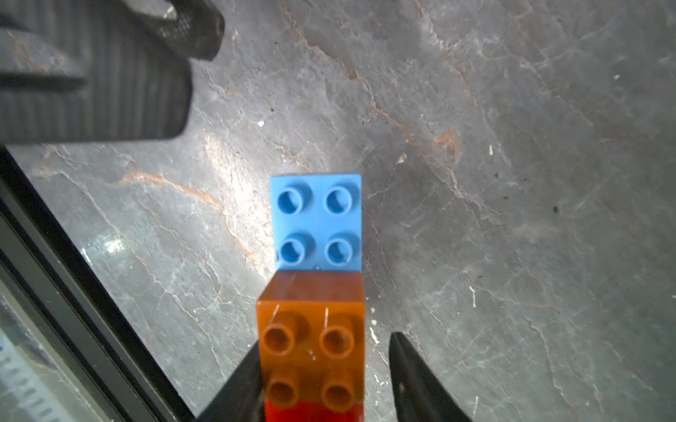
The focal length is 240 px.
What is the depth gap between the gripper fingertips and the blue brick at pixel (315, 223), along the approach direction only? ~0.9 cm
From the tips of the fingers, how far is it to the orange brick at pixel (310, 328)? ~3.3 cm
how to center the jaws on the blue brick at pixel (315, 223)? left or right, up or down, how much left by 0.6 cm, up by 4.8 cm
